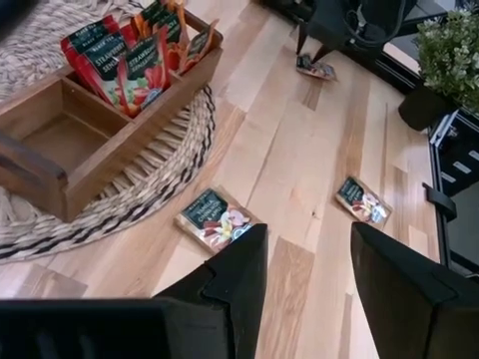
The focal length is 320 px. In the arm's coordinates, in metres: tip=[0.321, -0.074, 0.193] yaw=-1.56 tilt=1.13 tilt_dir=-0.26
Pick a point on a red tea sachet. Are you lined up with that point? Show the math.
Red tea sachet: pixel (144, 79)
Where the gripper would land if it went straight down: (169, 355)
Error right in the picture ≈ -0.084 m
Error up in the picture ≈ 0.190 m
Picture right, in the arm's axes = (cos(yaw), sin(yaw)) = (cos(-1.56), sin(-1.56)) = (0.011, -1.000)
Picture up, in the arm's axes = (-sin(yaw), cos(yaw)) = (1.000, 0.011)
Move = error right * picture right + error up * picture up = -0.084 * (0.011, -1.000) + 0.190 * (1.000, 0.011) = (0.189, 0.086) m
New position = tip + move = (0.321, -0.074) + (0.189, 0.086) = (0.510, 0.012) m
Distance to move = sqrt(0.189^2 + 0.086^2) = 0.208 m
Lined up (within 0.02 m)? 0.208 >= 0.02, so no
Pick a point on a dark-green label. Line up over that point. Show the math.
Dark-green label: pixel (206, 209)
Where the gripper would land if it went straight down: (169, 355)
Error right in the picture ≈ 0.004 m
Error up in the picture ≈ 0.125 m
Picture right, in the arm's axes = (cos(yaw), sin(yaw)) = (cos(-1.56), sin(-1.56)) = (0.011, -1.000)
Picture up, in the arm's axes = (-sin(yaw), cos(yaw)) = (1.000, 0.011)
Move = error right * picture right + error up * picture up = 0.004 * (0.011, -1.000) + 0.125 * (1.000, 0.011) = (0.125, -0.003) m
New position = tip + move = (0.321, -0.074) + (0.125, -0.003) = (0.446, -0.077) m
Distance to move = sqrt(0.125^2 + (-0.003)^2) = 0.125 m
Already lined up (within 0.02 m)? 0.125 >= 0.02, so no
